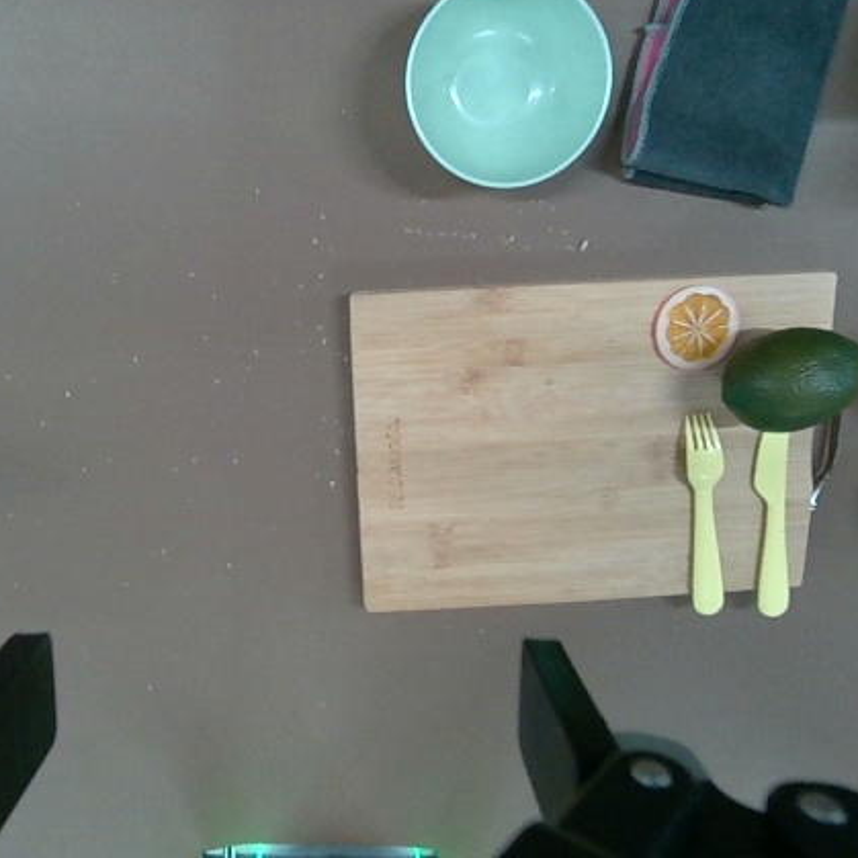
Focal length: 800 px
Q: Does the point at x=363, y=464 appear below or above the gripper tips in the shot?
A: Above
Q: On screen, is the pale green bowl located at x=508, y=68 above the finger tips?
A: Yes
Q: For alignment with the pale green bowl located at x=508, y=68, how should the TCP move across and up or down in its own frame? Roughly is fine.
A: 12 cm to the right and 21 cm up
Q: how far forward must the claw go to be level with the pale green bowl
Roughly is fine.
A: Roughly 35 cm
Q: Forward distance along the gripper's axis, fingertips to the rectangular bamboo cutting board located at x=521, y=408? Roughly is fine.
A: Roughly 39 cm
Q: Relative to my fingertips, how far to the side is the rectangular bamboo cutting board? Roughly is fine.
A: 13 cm to the right
